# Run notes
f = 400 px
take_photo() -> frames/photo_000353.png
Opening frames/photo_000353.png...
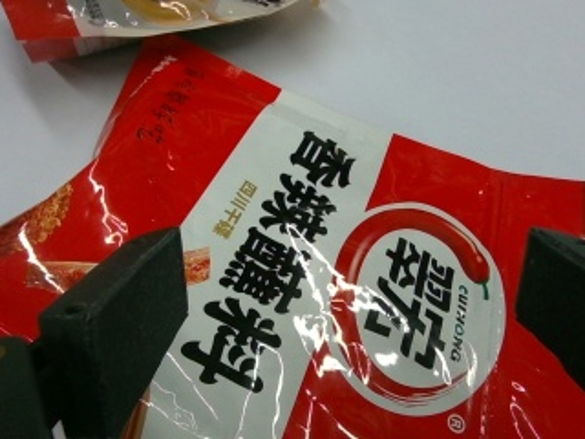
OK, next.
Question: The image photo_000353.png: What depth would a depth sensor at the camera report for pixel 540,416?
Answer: Approximately 11.7 cm

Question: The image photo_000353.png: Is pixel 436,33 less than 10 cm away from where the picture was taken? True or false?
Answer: False

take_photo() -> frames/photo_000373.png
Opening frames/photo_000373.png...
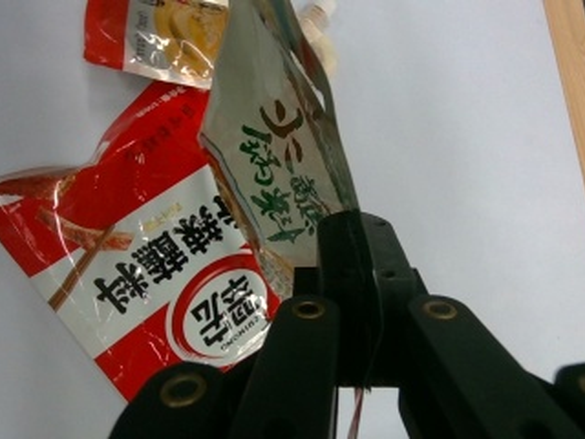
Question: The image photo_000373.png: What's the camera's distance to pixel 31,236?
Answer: Approximately 22.9 cm

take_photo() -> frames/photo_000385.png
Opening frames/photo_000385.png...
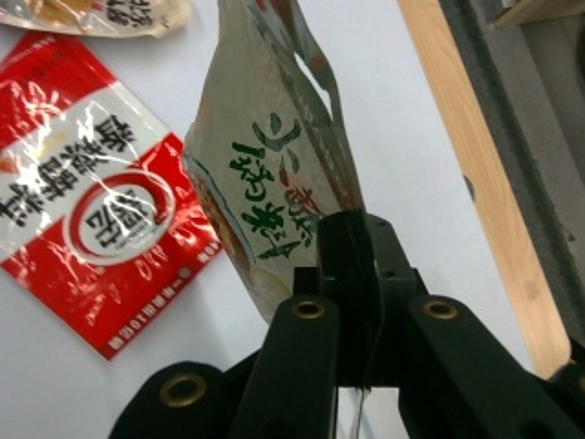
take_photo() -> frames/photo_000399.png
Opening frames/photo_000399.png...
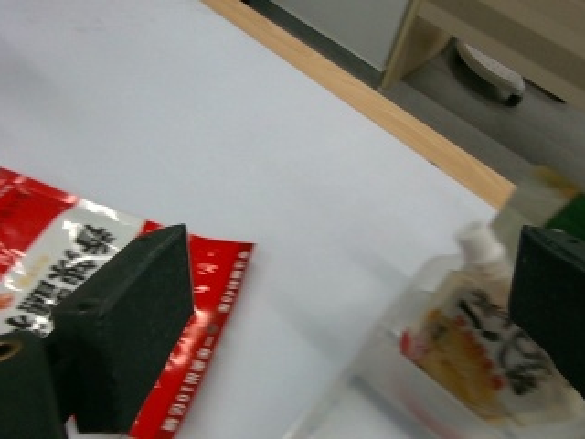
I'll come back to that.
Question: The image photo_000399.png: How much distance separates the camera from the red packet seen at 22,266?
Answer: Approximately 29.7 cm

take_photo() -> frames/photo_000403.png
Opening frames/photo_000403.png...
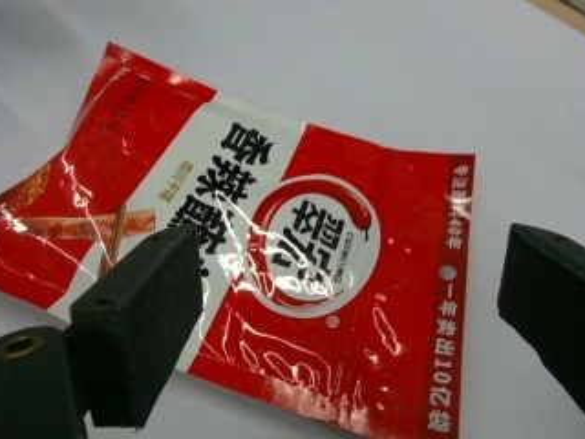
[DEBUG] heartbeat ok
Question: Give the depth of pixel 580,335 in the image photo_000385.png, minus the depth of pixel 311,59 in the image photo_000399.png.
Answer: 68.2 cm

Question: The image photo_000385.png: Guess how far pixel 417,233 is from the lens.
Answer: Approximately 40.8 cm

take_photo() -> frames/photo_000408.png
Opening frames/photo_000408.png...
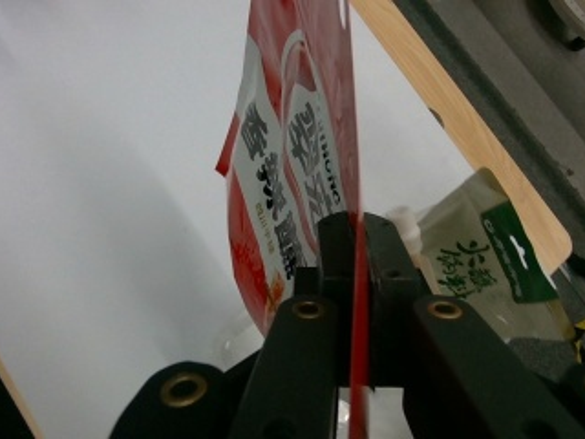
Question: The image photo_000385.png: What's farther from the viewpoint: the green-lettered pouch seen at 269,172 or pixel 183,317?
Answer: Pixel 183,317

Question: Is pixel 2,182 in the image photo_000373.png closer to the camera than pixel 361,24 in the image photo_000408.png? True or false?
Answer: True

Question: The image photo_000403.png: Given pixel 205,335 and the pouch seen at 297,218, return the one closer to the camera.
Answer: Pixel 205,335

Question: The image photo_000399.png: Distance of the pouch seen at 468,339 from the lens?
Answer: Approximately 23.0 cm

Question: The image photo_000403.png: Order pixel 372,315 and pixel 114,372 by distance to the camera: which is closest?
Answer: Pixel 114,372

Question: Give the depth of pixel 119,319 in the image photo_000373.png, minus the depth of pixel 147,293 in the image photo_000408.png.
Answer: -10.3 cm

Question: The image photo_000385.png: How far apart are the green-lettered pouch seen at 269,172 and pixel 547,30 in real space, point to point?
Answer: Approximately 183.3 cm

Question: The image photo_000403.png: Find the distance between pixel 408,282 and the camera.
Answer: Approximately 18.0 cm

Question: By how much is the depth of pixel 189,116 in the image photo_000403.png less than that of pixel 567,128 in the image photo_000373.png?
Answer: 15.0 cm

